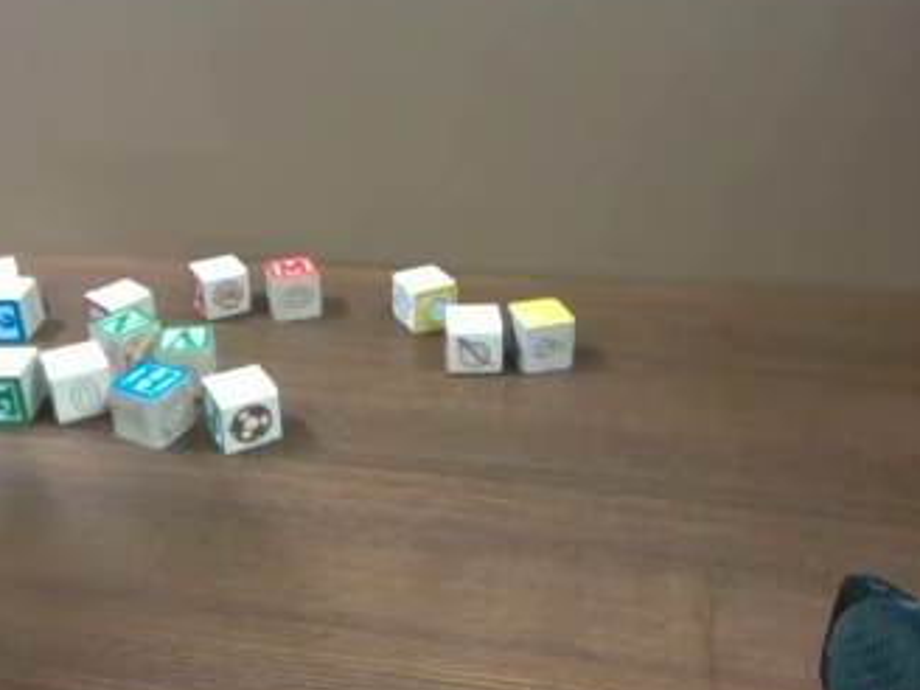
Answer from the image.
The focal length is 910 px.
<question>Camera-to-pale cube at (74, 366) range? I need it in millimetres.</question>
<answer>467</answer>
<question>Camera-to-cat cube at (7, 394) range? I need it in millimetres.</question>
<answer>465</answer>
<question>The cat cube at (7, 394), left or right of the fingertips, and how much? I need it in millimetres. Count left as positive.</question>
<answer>197</answer>
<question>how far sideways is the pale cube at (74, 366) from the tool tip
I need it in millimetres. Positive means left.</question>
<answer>163</answer>
